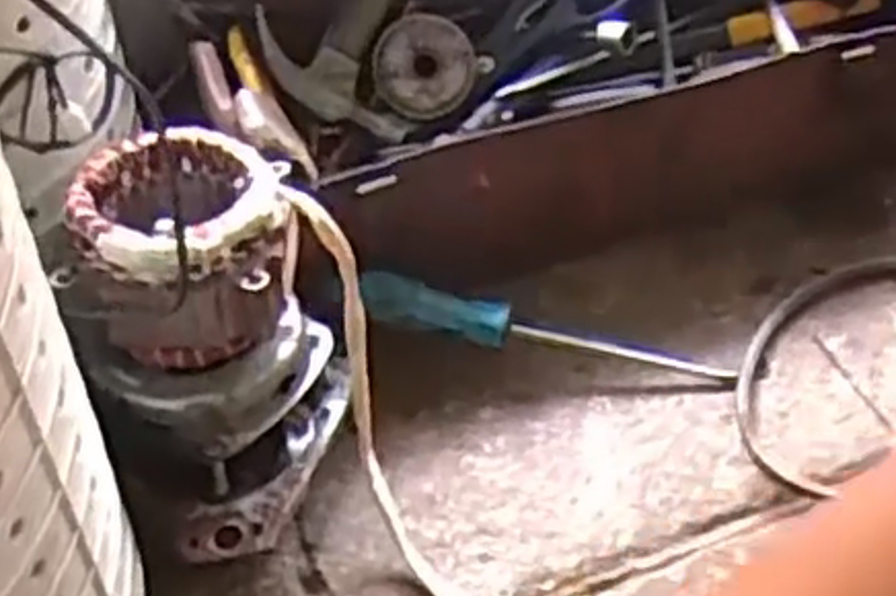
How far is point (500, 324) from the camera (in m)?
0.721
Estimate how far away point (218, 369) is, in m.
0.584
